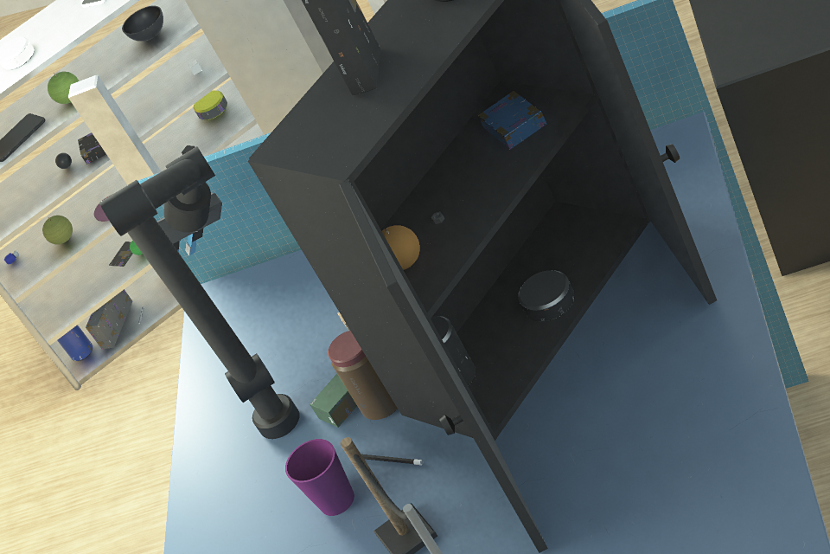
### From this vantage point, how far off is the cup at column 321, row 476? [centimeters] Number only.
248

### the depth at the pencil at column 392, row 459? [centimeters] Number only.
258

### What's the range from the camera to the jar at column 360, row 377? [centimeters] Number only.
259

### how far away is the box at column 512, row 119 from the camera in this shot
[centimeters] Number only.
255

